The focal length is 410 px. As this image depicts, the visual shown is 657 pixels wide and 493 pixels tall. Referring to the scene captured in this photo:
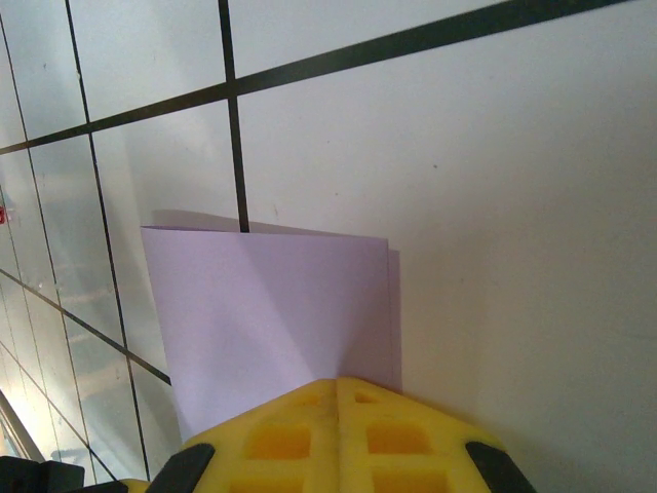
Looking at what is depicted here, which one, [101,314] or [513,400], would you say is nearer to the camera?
[513,400]

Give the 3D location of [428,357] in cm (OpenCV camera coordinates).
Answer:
(1.9, 2.0, 7.7)

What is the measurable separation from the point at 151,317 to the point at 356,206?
0.377ft

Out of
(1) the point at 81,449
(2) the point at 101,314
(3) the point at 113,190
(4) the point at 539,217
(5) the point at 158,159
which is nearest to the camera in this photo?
(4) the point at 539,217

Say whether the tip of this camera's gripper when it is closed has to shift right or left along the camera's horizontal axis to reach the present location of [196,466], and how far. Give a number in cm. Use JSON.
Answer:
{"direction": "left", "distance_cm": 2.1}

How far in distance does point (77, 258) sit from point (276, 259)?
16.2 centimetres

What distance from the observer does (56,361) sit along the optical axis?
0.949 ft

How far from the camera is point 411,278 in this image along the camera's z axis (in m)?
0.076

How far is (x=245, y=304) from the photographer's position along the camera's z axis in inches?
4.36

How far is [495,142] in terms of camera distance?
0.200ft

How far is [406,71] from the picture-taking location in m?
0.068

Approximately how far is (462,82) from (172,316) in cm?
11.9

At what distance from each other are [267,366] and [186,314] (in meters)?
0.040

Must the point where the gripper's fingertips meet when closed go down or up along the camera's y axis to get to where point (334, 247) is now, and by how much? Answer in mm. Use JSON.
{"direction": "up", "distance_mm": 35}

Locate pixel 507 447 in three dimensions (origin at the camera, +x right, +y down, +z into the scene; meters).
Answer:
(0.031, 0.034, 0.069)

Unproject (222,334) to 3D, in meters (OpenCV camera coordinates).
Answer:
(-0.032, 0.025, 0.122)

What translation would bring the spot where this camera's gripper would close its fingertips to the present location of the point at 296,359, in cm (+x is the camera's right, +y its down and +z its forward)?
(-1.0, -0.7, 0.9)

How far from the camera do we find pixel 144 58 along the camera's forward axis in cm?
12.5

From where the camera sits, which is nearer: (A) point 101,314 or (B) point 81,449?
(A) point 101,314

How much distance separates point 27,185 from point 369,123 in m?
0.261

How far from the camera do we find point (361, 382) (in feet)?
0.280

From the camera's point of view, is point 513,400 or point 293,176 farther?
point 293,176

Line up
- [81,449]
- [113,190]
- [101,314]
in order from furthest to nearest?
[81,449] > [101,314] > [113,190]

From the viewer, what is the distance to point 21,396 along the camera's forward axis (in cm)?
43.8

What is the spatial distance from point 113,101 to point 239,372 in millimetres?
106

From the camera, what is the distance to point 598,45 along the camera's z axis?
0.051 m

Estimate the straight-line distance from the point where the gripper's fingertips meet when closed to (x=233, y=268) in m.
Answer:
0.044
